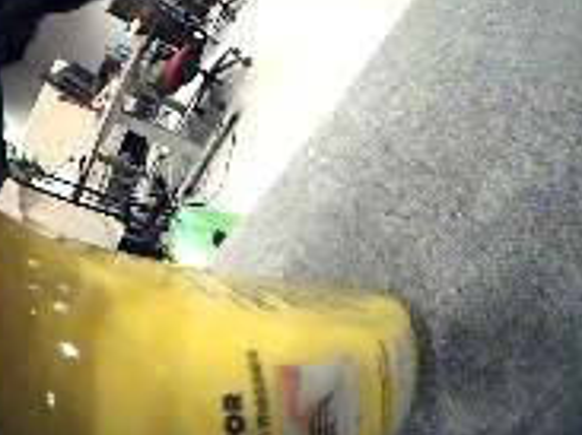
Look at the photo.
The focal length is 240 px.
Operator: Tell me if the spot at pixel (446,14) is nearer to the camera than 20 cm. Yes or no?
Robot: yes
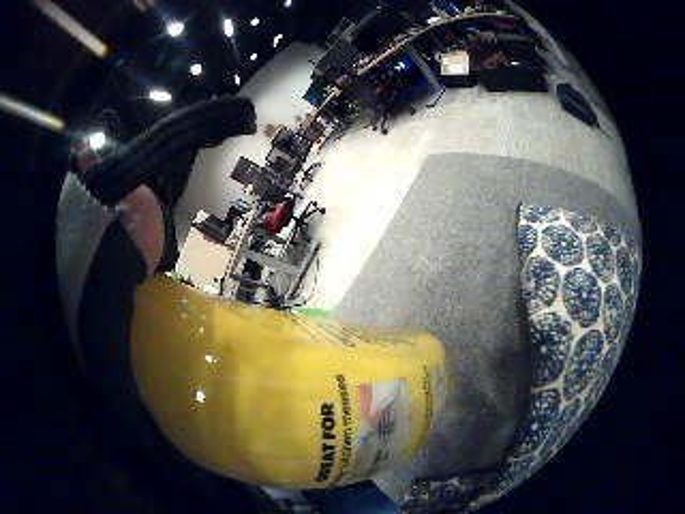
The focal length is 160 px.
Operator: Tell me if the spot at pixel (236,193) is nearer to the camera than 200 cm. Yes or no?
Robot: no
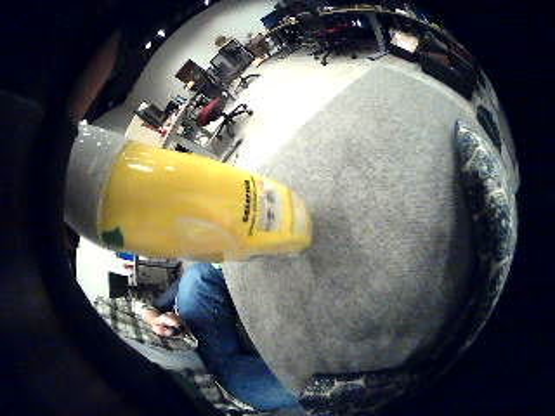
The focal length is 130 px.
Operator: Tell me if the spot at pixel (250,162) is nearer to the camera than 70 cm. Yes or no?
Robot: no
